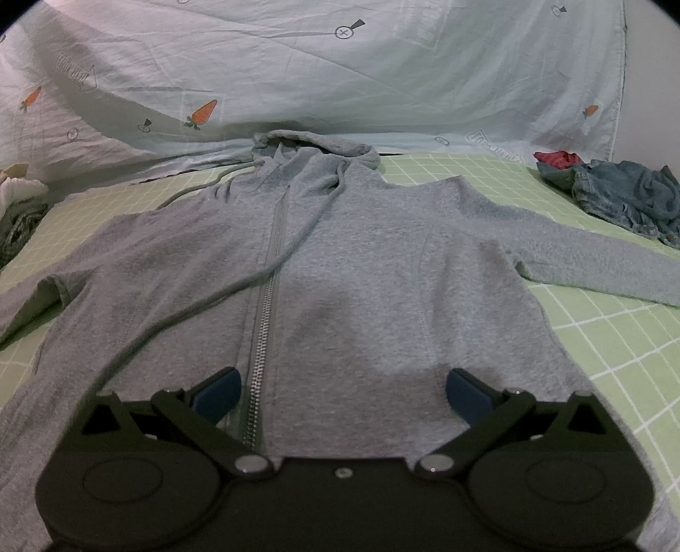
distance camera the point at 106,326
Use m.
Approximately 0.176 m.

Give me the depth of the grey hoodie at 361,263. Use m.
Approximately 0.231 m.

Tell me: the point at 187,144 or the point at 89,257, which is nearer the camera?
The point at 89,257.

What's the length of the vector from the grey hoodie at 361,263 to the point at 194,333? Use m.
Approximately 0.125 m.

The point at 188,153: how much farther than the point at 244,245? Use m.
Approximately 0.235 m.

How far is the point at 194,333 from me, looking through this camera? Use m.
Approximately 0.177 m.

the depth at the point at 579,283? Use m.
Approximately 0.223 m.

